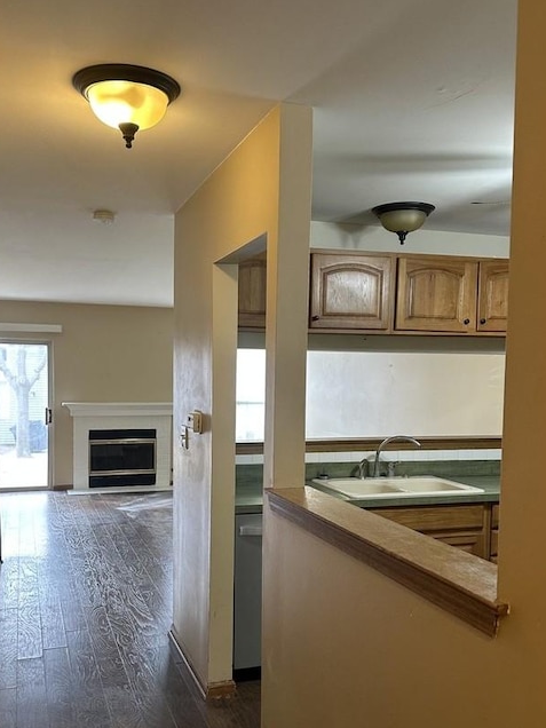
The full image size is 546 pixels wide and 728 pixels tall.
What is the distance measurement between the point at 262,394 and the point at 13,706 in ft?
6.84

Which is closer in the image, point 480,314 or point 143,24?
point 143,24

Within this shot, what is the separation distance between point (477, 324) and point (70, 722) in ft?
9.59

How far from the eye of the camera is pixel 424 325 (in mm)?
3603

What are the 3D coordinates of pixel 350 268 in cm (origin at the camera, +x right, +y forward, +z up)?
(41, 345, 50)

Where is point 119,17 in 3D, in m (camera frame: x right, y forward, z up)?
(-0.40, 1.72, 0.90)

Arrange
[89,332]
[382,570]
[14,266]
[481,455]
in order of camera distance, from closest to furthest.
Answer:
[382,570]
[481,455]
[14,266]
[89,332]

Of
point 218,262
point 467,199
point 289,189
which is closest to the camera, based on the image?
point 289,189

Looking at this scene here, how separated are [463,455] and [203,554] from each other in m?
1.88

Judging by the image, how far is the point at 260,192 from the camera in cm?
243

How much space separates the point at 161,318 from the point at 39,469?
2580mm

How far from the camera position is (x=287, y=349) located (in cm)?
227

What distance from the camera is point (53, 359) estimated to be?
26.8 feet

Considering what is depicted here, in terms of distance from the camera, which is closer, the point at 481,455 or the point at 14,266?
the point at 481,455

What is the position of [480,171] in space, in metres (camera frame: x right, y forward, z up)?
(0.91, 2.97, 0.85)

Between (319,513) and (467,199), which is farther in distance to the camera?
(467,199)

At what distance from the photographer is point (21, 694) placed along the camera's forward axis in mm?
2881

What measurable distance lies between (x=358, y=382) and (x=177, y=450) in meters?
1.16

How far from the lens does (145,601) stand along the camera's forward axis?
4.13 meters

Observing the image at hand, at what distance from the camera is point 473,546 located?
328 centimetres

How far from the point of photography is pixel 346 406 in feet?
12.7

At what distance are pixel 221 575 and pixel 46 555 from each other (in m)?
2.85

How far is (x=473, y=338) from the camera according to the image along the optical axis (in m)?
4.08
